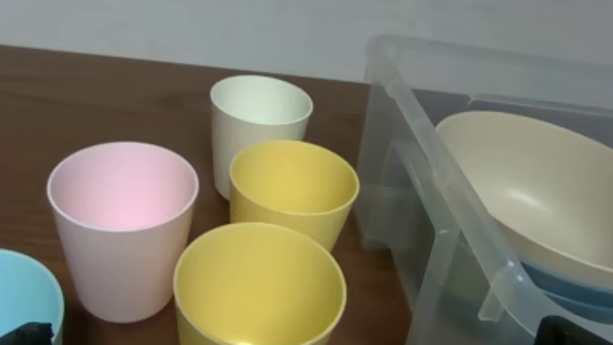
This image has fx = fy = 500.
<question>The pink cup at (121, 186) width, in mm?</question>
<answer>It measures about 66mm.</answer>
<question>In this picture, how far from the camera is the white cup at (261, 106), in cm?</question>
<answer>Roughly 39.0cm.</answer>
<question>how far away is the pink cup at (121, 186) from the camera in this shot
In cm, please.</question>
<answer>That's 29.4cm.</answer>
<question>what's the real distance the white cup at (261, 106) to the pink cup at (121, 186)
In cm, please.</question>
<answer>I get 13.7cm.</answer>
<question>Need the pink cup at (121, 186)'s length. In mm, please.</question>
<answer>98mm end to end.</answer>
